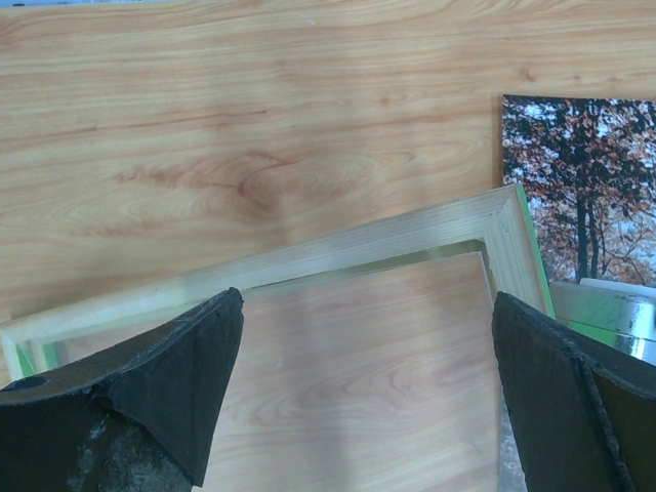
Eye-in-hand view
Does the spot at pixel (562,442) appear deeper in the image than the spot at pixel (505,208)? Yes or no?

no

Does the spot at pixel (73,377) appear deeper in the image than the spot at pixel (103,242)? Yes or no?

no

In this image, is the spot at pixel (309,343) over 200 mm away from the camera? Yes or no?

yes

